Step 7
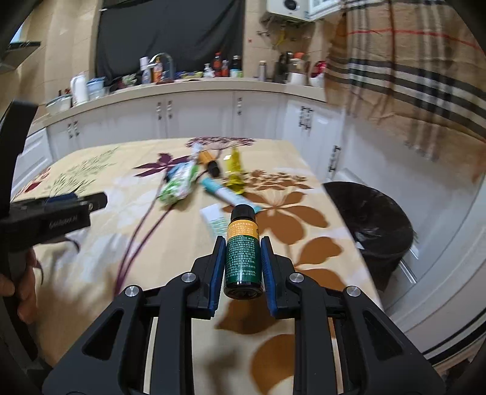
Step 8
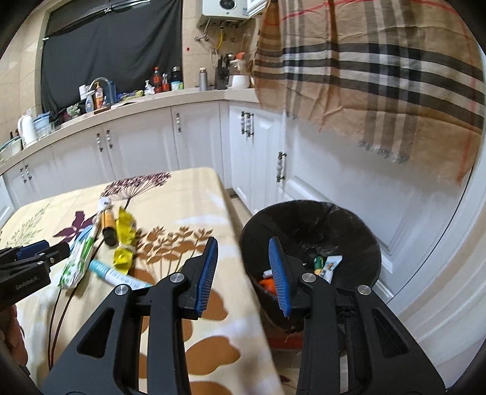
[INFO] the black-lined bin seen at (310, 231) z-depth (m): 0.432
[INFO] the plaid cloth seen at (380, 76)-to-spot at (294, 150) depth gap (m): 0.384
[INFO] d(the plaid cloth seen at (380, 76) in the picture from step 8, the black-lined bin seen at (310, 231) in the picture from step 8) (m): 0.374
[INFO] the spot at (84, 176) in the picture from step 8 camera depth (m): 0.859
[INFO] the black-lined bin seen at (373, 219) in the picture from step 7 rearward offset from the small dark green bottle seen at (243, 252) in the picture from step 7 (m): 0.323
